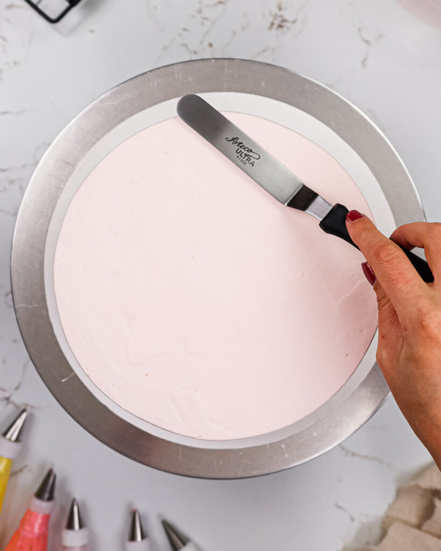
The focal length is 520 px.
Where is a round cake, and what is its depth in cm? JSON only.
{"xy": [210, 284], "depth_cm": 36.1}
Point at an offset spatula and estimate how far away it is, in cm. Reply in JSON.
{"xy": [272, 170], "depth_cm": 35.5}
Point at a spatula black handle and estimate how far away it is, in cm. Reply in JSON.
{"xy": [341, 231], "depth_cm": 34.1}
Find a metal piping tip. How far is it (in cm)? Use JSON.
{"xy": [47, 487], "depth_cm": 39.6}
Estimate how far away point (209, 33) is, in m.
0.412
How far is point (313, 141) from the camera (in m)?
0.365
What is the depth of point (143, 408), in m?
0.361
